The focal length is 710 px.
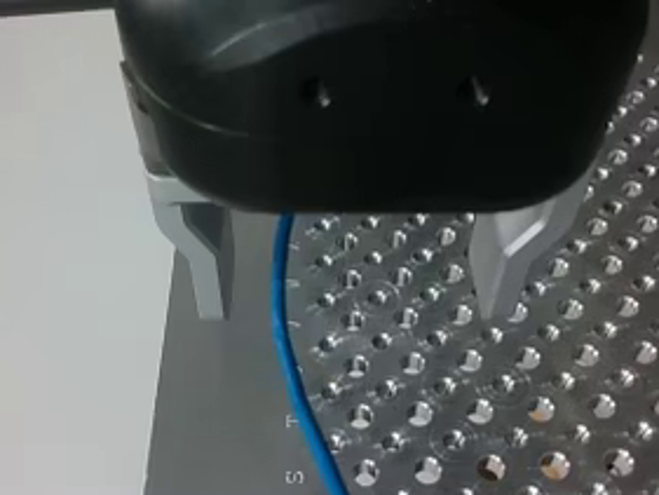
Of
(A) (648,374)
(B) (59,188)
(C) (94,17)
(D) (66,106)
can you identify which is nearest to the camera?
(A) (648,374)

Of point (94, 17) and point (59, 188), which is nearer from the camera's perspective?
point (59, 188)

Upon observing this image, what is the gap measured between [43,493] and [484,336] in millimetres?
164

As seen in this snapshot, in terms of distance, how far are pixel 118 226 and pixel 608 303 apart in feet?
0.694

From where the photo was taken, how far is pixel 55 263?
313 mm

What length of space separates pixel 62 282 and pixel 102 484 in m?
0.100

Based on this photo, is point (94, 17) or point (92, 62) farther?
point (94, 17)

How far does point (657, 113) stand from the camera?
0.337 metres

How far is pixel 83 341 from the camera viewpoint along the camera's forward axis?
0.282 metres

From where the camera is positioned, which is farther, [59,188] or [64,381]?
[59,188]

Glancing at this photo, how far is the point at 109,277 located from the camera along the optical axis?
1.000 ft

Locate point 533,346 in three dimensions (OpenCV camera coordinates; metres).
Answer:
(0.073, 0.035, 0.257)

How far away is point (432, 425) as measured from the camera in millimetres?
239

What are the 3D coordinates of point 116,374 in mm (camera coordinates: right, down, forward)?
(-82, 49, 270)

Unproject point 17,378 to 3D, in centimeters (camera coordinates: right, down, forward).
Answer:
(-12.1, 5.1, 27.1)

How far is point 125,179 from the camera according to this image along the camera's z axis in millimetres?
351

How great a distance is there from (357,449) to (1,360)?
148 millimetres

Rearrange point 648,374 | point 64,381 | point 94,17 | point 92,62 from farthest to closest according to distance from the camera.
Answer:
point 94,17
point 92,62
point 64,381
point 648,374

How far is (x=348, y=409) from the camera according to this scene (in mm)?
244

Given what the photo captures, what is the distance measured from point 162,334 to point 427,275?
0.107 m

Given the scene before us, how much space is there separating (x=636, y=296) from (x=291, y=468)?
0.143m

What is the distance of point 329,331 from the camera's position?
0.871 feet

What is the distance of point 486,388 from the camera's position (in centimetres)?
24.7
